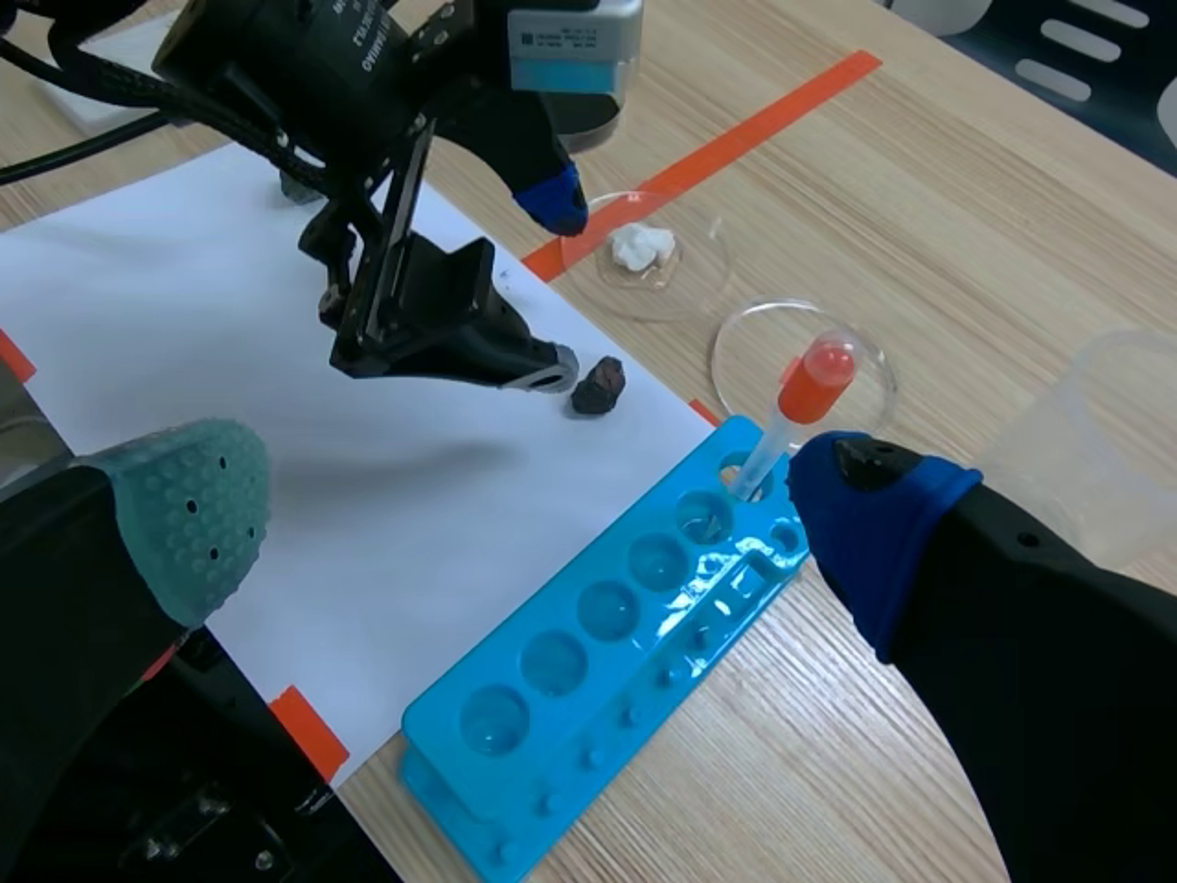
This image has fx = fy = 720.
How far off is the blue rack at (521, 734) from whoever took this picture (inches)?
around 9.4 in
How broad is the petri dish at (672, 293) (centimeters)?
around 9.1 cm
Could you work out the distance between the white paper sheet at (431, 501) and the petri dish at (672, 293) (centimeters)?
around 16.5 cm
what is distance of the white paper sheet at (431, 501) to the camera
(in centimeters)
around 30.1 cm
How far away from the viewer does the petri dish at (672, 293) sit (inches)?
around 14.7 in
